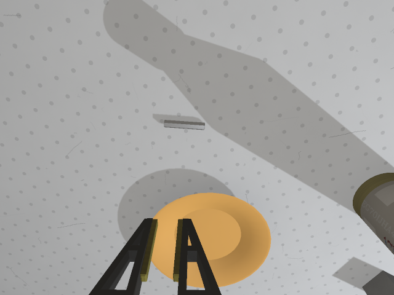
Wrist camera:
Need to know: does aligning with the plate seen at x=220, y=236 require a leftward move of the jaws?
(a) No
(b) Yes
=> (a) No
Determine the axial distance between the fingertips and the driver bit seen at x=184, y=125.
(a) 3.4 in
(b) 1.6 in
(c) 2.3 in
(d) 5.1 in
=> (d) 5.1 in
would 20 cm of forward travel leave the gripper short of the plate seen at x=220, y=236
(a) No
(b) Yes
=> (a) No
